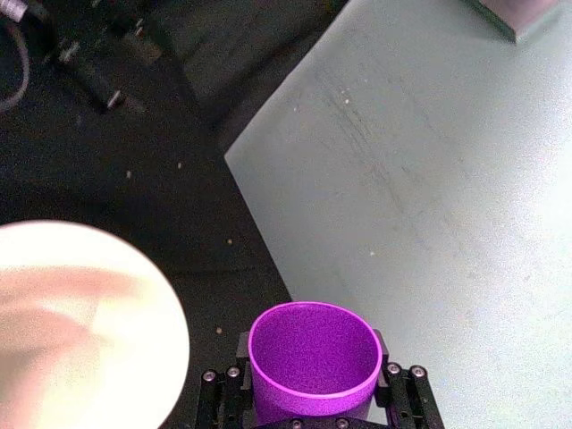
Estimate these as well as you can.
Is the surface at x=411, y=173 further away from the camera than the surface at x=110, y=311? Reply YES or NO. -> YES
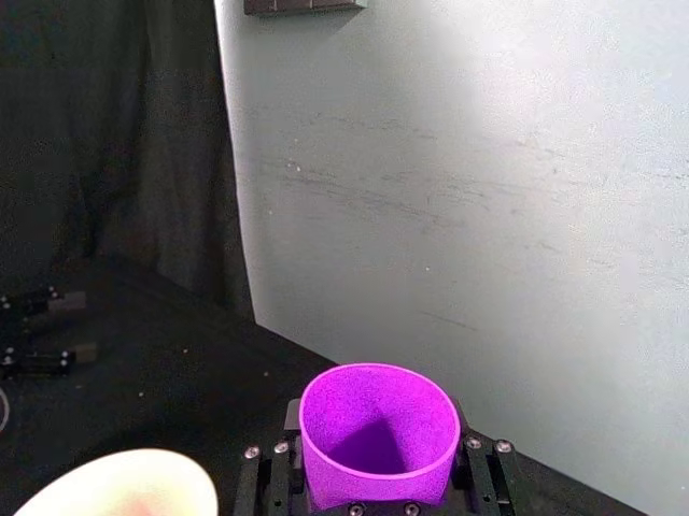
Is the surface at x=121, y=339 further away from the camera than the surface at x=497, y=280? Reply YES or NO. -> NO
